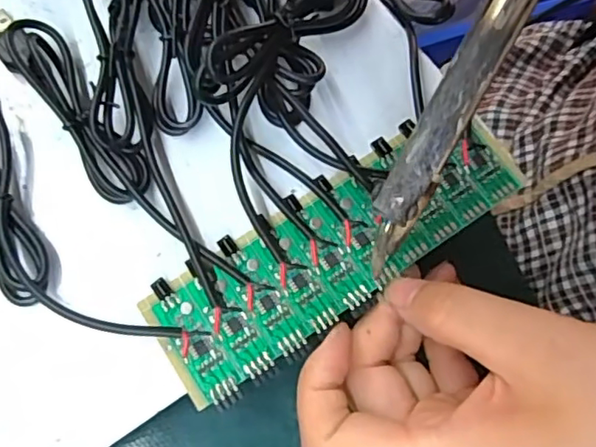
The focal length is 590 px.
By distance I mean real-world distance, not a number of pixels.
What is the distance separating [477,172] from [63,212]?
15.6cm

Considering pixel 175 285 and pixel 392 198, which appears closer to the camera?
pixel 392 198

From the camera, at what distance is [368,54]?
233 mm

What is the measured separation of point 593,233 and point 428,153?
0.505ft

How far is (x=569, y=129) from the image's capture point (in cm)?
34.1

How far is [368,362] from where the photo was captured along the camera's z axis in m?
0.199

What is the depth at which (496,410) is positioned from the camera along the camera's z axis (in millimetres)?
169

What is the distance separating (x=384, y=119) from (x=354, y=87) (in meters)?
0.018

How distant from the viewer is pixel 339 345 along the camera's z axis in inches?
7.35

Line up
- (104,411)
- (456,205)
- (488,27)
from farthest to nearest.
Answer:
(456,205) > (104,411) > (488,27)

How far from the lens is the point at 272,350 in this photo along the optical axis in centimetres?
20.0

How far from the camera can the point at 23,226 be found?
0.665ft

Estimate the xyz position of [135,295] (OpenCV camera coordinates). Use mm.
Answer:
(-57, 25, 204)

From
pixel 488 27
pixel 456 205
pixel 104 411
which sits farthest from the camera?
pixel 456 205

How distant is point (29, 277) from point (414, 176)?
0.132 meters

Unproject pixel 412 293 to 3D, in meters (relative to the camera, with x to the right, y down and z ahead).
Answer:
(0.037, 0.023, 0.196)

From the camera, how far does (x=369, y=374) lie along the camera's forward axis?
197mm

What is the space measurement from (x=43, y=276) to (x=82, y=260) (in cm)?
1.7

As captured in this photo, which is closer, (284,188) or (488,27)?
(488,27)

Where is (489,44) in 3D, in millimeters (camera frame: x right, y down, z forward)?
(56, -53, 174)

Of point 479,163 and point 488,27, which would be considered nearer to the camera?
point 488,27

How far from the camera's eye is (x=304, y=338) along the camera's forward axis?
0.202 metres

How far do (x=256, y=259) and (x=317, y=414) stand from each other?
57 millimetres
